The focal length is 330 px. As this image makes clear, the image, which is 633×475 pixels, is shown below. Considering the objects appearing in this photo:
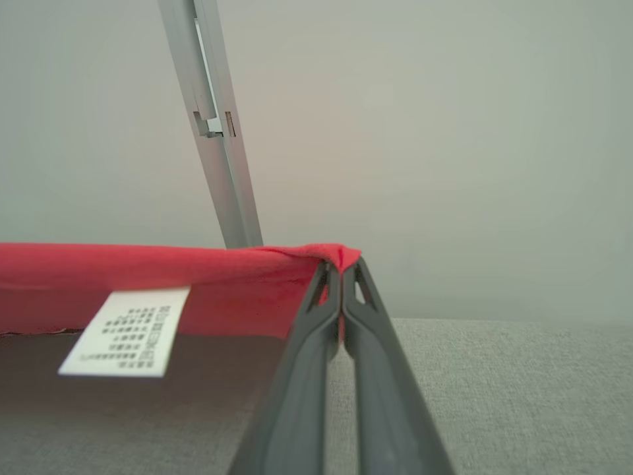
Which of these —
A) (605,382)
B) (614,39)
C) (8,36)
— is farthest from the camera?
(8,36)

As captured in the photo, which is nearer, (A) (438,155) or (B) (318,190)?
(A) (438,155)

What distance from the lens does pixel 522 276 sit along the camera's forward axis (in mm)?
522

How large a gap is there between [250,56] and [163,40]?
123 millimetres

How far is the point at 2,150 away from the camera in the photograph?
55.8cm

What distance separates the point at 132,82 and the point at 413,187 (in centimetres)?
43.4

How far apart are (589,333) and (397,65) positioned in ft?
1.160

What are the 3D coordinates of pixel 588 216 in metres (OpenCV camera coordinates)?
(0.403, -0.032, 0.459)

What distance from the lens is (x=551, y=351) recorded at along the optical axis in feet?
0.790

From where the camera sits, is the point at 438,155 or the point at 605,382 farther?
the point at 438,155

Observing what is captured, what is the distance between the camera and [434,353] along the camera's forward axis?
0.248 meters

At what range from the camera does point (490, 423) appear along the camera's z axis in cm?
19.1

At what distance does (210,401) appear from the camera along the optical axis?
0.725 feet

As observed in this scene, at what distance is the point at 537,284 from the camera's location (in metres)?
0.525

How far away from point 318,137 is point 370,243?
18.7 centimetres

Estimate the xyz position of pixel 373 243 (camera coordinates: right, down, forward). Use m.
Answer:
(0.094, 0.011, 0.530)

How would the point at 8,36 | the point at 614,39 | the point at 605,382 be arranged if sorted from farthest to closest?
the point at 8,36
the point at 614,39
the point at 605,382

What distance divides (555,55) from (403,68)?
0.597ft

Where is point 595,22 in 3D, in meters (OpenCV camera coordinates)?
(0.324, -0.251, 0.349)

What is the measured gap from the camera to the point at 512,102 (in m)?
0.403

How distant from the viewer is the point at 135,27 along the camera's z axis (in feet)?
1.425

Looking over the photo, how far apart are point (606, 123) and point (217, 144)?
535mm

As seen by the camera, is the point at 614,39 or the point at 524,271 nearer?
the point at 614,39
